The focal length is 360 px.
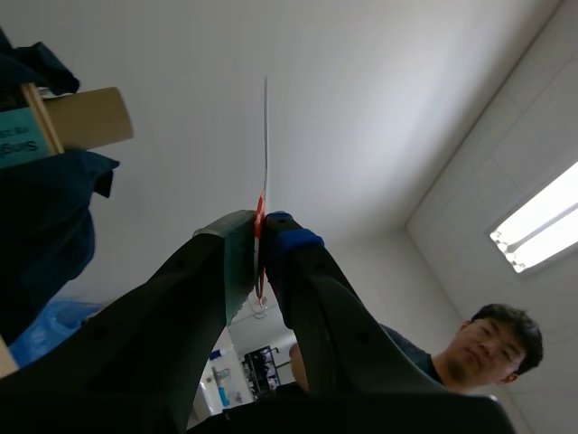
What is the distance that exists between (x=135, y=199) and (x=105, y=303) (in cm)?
86.4

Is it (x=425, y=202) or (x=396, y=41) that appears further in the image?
(x=425, y=202)

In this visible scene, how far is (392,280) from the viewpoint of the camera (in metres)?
2.504

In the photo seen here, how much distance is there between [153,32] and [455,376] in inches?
43.37

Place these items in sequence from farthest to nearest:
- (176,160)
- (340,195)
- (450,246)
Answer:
1. (450,246)
2. (340,195)
3. (176,160)

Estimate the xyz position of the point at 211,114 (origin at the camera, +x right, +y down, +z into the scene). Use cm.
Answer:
(-25.7, -31.3, 109.6)

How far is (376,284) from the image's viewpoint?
98.29 inches

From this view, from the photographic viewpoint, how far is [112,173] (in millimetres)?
626

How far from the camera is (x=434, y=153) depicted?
5.931 ft

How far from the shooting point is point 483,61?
1.334 meters

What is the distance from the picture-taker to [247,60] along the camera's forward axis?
3.210 feet

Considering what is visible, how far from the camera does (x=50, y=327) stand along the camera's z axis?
1540 mm

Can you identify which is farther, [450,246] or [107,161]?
[450,246]

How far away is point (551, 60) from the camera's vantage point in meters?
1.280

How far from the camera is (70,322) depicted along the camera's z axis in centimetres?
162.0

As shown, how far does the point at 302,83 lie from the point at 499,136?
3.382ft

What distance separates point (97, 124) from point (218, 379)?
2104 mm

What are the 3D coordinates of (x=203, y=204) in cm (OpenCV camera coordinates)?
(-38.0, -4.3, 147.8)

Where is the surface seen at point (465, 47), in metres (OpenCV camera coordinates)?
(0.604, -0.593, 1.234)

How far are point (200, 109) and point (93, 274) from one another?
100.8 centimetres

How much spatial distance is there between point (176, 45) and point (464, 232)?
5.943 feet

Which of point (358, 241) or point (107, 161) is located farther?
point (358, 241)

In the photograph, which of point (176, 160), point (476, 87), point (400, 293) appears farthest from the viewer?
point (400, 293)
